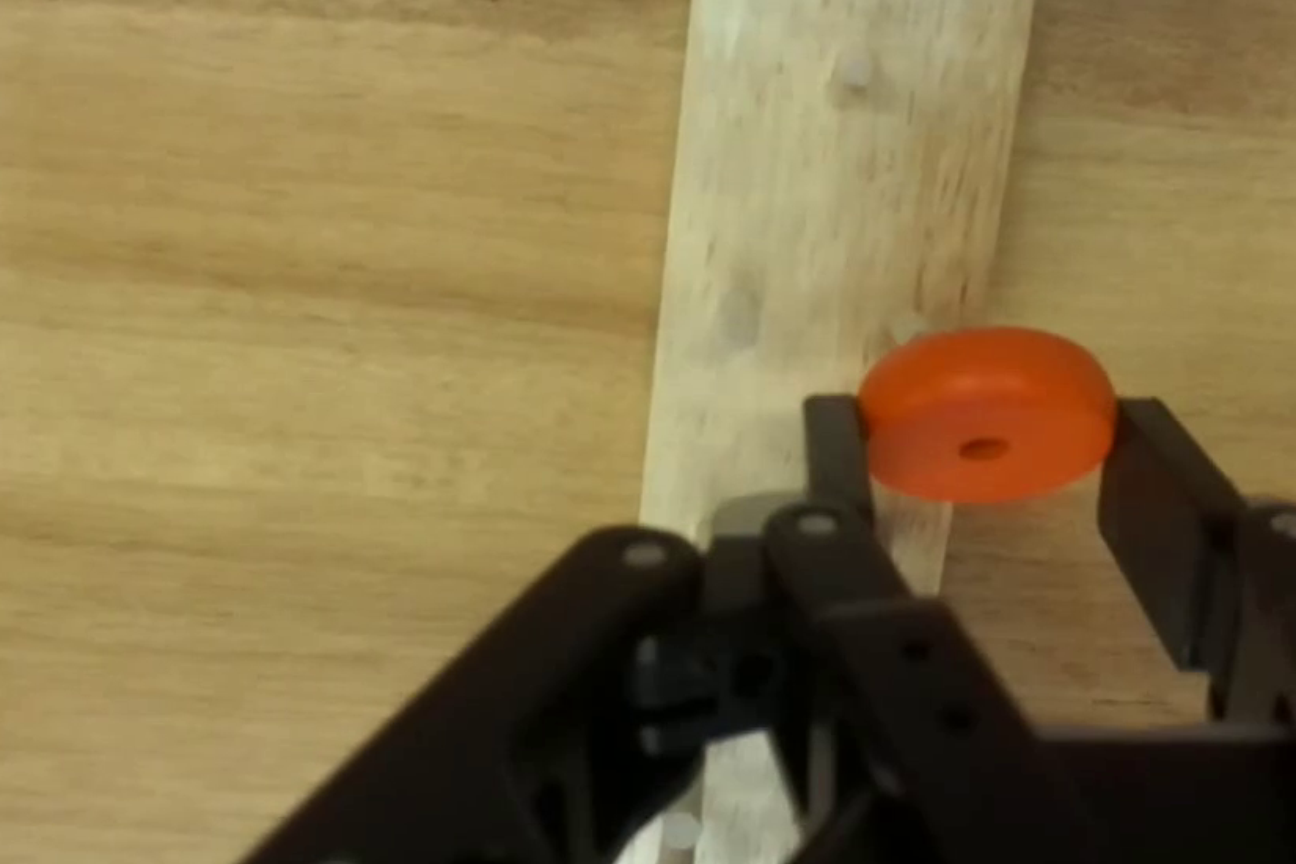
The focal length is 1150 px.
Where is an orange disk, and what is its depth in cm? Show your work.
Pixel: (988, 401)
Edge pixels: (864, 423), (1113, 406)
Span in pixels = sqrt((1113 - 864)**2 + (423 - 406)**2) = 250 px
Real span ~ 3.4 cm
Distance from the camera = focal length * real span / span in pixels = 1150 * 3.4 / 250 = 15.6 cm
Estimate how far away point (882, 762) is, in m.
0.08
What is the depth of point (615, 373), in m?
0.20
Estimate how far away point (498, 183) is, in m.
0.20
